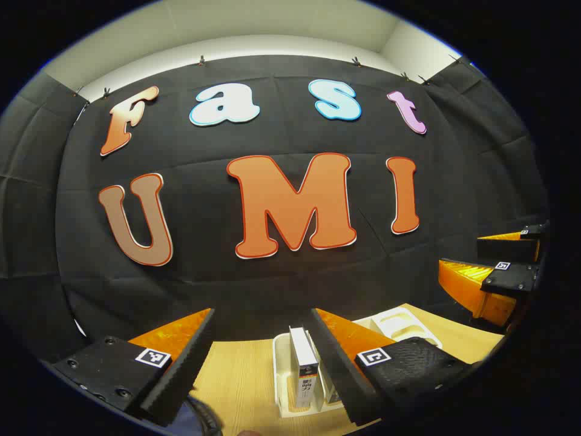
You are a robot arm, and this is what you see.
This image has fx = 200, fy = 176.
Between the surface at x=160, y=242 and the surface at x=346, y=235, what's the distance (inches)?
21.4 inches
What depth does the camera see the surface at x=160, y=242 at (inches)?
17.6 inches
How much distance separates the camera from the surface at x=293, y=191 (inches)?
21.1 inches
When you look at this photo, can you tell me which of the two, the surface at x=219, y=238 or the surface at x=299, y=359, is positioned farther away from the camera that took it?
the surface at x=219, y=238
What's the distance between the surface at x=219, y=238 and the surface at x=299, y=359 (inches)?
15.7 inches
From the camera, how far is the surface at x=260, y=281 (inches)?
21.4 inches
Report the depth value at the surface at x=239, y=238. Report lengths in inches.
20.2 inches
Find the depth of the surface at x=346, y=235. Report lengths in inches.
22.2 inches
